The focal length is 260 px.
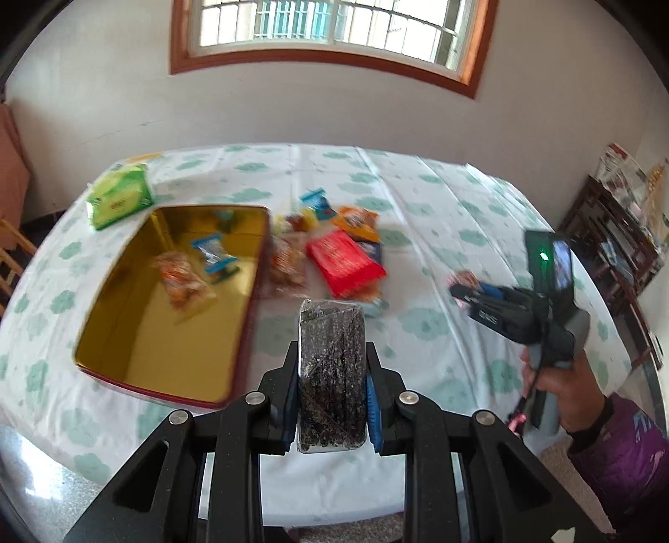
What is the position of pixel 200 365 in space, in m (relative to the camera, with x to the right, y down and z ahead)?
(-0.128, 0.079, 0.217)

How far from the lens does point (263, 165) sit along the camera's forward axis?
485 mm

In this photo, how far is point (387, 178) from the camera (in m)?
0.506

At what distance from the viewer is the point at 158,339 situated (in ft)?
0.737

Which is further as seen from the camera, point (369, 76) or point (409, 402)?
point (369, 76)

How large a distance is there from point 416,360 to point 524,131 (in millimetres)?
1743

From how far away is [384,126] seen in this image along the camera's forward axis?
43.96 inches

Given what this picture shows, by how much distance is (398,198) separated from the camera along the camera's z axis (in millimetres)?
456

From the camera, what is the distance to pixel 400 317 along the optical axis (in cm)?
28.3

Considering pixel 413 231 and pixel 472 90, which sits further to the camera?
pixel 472 90

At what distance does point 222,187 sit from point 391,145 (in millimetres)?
1094

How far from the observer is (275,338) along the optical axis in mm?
247

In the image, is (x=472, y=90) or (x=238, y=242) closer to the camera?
(x=238, y=242)

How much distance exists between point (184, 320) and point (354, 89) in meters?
1.225

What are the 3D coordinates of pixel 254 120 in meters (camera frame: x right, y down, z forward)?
(-0.385, -0.794, 1.027)

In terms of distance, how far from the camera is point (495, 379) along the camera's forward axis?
23.9cm

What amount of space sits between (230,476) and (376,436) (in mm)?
45

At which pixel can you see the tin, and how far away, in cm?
(167, 368), 20.8 cm
